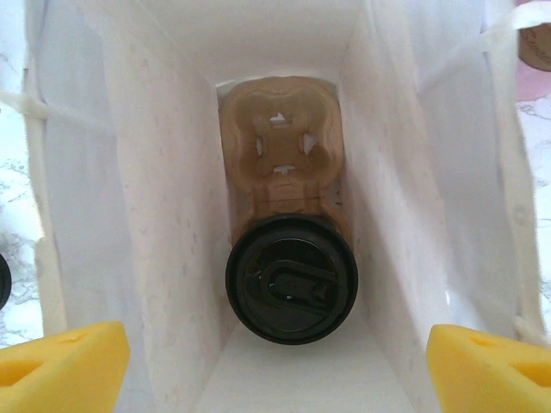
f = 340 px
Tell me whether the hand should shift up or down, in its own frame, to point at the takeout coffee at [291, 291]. down
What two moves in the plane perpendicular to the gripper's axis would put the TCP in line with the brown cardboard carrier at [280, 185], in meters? 0.001 to the right and 0.039 down
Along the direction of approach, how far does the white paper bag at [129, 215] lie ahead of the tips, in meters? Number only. 0.056
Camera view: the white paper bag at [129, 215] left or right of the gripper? left
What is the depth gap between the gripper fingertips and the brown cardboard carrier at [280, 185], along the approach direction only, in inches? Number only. 8.9
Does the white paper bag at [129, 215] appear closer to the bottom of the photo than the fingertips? no
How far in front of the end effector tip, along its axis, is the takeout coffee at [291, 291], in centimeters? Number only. 10.4
